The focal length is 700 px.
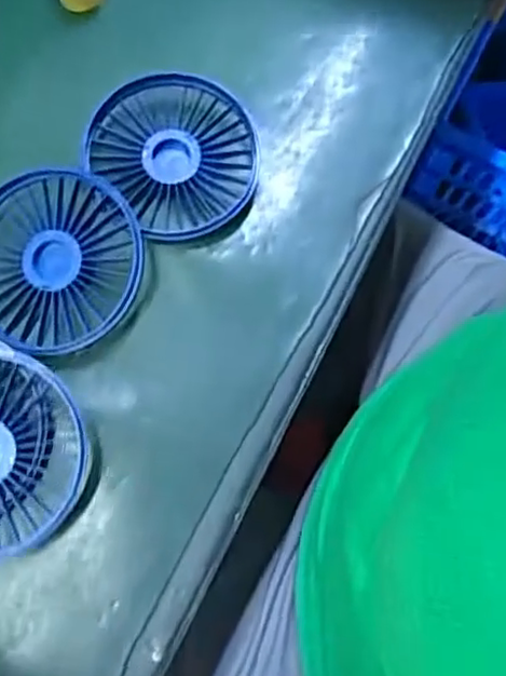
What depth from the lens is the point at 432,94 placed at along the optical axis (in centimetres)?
37.9

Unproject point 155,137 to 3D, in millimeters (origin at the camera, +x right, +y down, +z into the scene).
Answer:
(-49, -101, 348)

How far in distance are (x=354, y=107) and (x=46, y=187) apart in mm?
170

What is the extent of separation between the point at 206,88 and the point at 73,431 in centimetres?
18.7

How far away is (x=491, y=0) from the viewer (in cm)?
41.4

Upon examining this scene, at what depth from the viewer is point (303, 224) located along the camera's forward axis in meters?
0.36

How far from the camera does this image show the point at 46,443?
0.30 m

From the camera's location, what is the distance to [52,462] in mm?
303

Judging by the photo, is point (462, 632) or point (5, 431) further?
point (5, 431)

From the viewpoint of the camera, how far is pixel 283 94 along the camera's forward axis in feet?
1.24

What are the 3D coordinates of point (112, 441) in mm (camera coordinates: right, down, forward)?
(-65, 47, 321)

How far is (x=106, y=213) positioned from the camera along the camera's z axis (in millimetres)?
334

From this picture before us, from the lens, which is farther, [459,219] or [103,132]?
[459,219]

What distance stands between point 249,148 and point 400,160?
0.260ft

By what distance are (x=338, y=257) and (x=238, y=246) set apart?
0.05m

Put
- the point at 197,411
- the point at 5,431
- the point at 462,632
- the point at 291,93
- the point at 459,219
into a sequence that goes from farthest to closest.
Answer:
the point at 459,219 → the point at 291,93 → the point at 197,411 → the point at 5,431 → the point at 462,632

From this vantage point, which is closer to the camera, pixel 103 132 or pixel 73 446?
pixel 73 446

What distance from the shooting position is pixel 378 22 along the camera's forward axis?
401 millimetres

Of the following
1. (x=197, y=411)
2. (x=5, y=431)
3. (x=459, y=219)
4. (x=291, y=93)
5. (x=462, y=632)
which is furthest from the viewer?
(x=459, y=219)

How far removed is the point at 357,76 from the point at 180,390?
199 millimetres

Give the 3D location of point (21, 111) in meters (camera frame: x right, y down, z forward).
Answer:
(-0.131, -0.127, 0.384)

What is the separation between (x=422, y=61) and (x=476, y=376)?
186 millimetres

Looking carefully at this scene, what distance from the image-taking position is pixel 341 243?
355 mm
